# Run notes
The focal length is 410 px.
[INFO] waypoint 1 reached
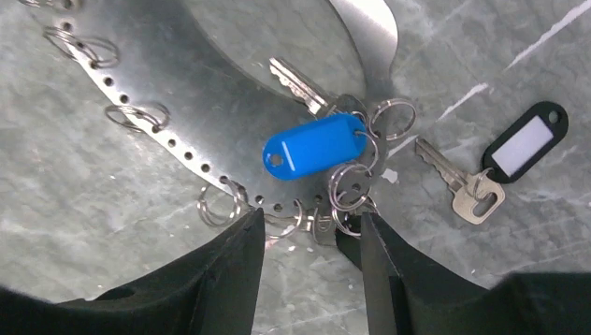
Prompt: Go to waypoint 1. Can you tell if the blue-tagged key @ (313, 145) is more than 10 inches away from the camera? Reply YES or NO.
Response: NO

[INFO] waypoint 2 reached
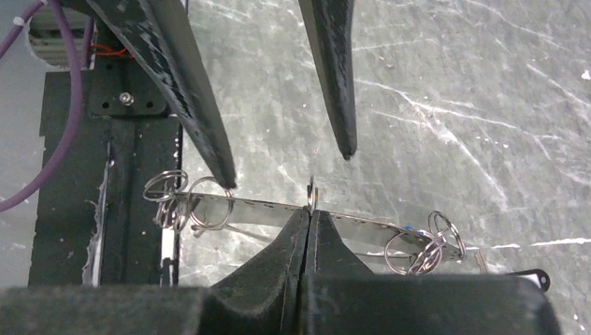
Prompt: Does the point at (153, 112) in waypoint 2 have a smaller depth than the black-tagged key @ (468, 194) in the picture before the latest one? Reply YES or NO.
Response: NO

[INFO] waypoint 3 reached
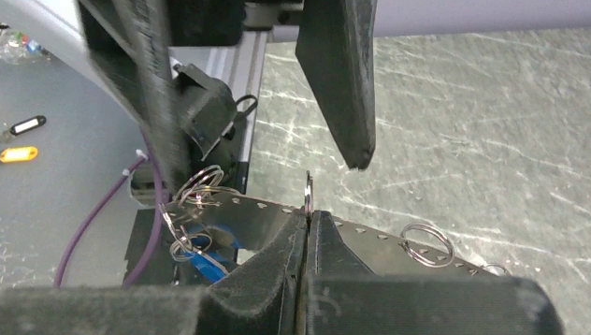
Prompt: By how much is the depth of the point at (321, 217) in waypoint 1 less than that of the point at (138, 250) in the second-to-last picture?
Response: 6.6 inches

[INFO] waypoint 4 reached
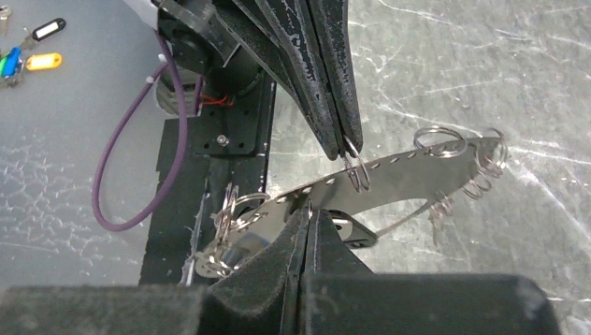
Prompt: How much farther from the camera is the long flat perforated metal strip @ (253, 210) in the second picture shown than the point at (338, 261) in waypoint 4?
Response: 11.3 inches

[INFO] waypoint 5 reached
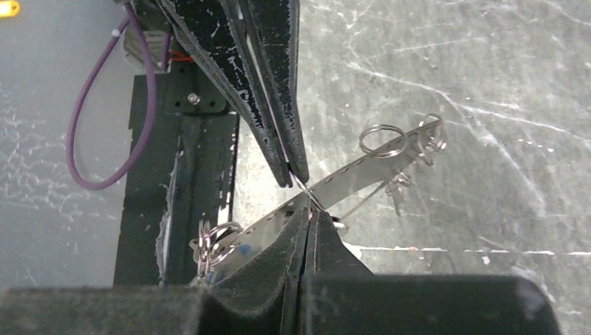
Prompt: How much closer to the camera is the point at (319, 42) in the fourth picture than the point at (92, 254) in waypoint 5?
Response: 12.8 inches

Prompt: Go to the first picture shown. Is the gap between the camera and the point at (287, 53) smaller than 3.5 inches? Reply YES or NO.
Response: NO

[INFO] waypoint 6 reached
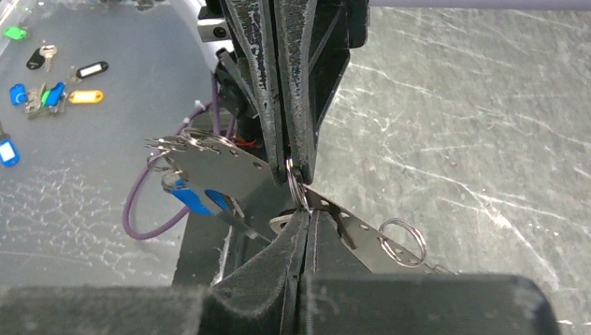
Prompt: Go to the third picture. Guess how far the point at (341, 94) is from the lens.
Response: around 5.7 inches

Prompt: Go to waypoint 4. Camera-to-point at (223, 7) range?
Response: around 6.3 inches

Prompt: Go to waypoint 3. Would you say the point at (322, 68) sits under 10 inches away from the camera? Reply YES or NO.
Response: YES

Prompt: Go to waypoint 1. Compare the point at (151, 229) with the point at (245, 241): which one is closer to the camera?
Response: the point at (245, 241)

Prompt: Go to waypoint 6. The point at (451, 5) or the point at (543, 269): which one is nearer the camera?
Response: the point at (543, 269)

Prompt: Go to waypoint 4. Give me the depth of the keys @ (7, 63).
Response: around 22.5 inches

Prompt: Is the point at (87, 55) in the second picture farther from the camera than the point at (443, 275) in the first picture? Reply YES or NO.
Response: YES

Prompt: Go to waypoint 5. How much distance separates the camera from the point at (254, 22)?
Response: around 4.5 inches

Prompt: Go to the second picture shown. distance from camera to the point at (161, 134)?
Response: around 15.6 inches

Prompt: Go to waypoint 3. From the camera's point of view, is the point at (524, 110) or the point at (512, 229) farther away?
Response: the point at (524, 110)

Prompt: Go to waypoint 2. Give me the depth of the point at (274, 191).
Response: around 15.1 inches

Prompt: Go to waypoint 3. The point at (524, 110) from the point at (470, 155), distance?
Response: around 4.5 inches

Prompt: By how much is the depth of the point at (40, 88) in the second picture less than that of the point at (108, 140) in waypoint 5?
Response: 2.8 inches

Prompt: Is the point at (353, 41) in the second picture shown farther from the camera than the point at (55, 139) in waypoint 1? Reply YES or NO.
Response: YES

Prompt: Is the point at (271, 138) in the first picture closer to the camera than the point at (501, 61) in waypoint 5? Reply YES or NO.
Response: YES

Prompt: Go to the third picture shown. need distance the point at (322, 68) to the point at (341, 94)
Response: around 0.8 inches

